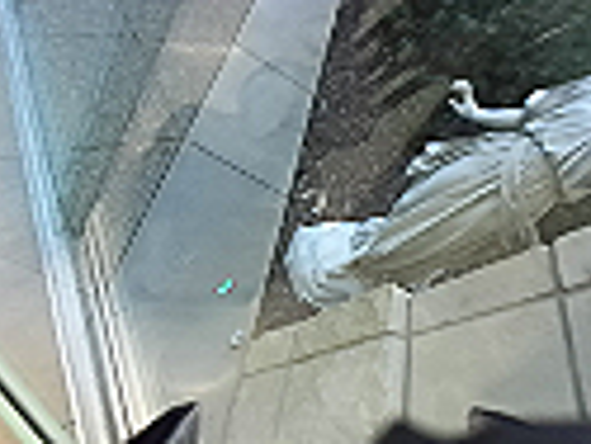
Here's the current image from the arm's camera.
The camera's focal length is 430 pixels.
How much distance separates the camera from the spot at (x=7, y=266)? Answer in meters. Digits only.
1.123
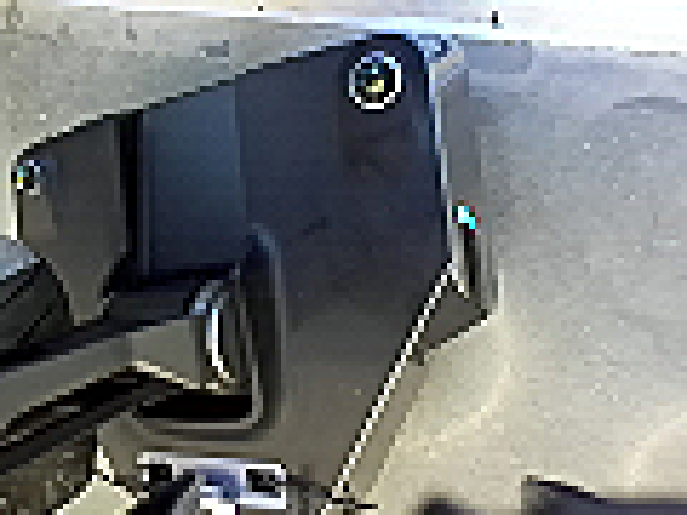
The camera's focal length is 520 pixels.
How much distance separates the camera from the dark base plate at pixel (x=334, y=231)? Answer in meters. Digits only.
0.556
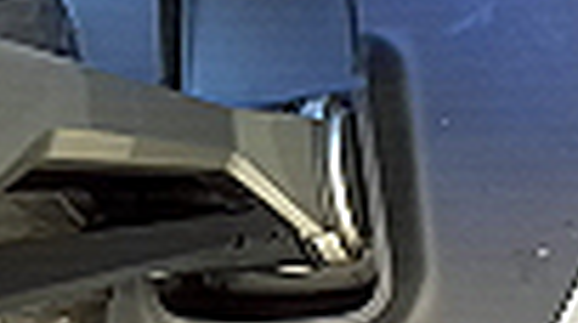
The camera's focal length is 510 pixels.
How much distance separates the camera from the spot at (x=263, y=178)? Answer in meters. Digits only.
0.281
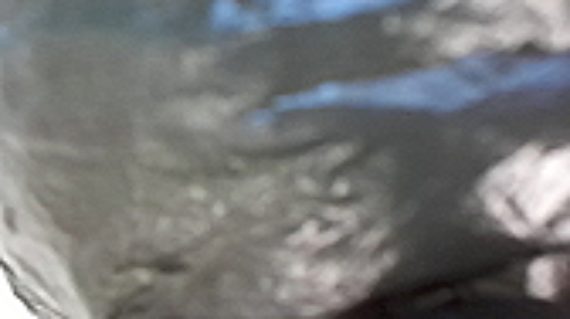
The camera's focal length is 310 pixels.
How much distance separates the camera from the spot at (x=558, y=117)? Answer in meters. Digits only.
0.082
